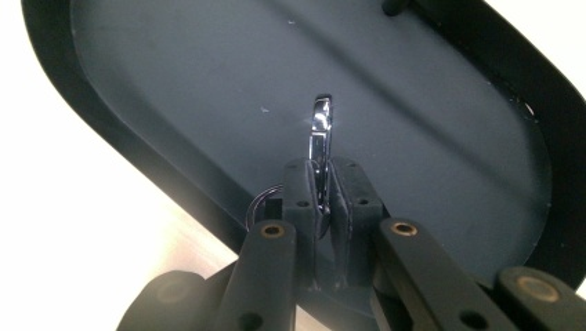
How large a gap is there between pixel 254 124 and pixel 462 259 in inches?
5.34

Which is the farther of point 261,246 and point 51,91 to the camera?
point 51,91

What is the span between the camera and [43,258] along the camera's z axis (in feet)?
0.562

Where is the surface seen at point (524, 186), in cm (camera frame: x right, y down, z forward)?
(12.4, 1.2, 15.9)

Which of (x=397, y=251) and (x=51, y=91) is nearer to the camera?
(x=397, y=251)

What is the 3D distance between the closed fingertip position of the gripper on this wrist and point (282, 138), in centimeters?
5.6

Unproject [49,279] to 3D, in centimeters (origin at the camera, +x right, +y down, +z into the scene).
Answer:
(-14.1, 6.6, 17.2)

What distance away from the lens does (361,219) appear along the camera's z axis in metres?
0.077

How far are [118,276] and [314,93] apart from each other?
15.2 centimetres

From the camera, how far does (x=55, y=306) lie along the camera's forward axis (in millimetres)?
173

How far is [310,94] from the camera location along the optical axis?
0.525ft

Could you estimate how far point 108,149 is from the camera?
0.166m

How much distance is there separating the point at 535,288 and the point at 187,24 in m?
0.176

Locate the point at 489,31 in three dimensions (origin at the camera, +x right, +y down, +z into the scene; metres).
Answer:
(0.091, -0.062, 0.138)

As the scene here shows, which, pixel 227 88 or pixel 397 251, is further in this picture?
pixel 227 88

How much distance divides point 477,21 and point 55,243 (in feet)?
0.821

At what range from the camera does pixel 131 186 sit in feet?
0.549

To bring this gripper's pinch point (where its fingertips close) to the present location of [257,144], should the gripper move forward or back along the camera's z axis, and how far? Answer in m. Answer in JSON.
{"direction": "forward", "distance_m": 0.051}

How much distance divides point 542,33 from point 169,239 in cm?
22.5

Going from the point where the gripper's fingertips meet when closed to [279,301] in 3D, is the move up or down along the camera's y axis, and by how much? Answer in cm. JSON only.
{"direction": "down", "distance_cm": 1.7}

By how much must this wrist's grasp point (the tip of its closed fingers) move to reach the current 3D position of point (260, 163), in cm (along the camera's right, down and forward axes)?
(-2.6, -0.7, 5.2)

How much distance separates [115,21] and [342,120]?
0.134m

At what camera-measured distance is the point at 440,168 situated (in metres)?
0.161

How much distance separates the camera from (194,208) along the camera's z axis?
0.158m

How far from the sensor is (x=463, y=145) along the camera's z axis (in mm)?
159
